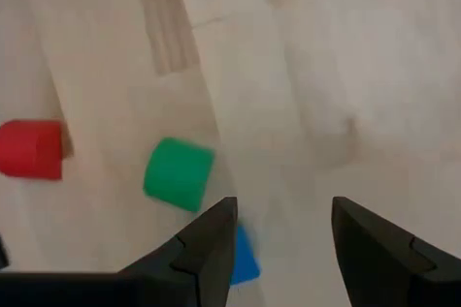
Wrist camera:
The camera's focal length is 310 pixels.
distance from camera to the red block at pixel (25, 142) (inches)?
Somewhere near 7.0 inches.
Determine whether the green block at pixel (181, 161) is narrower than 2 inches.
yes
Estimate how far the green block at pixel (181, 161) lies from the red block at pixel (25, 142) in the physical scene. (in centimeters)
9.2 centimeters or so.
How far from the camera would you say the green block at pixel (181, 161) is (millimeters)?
It's roughly 168 millimeters from the lens.
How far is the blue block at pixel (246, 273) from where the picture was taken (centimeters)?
Somewhere near 16.3 centimeters.
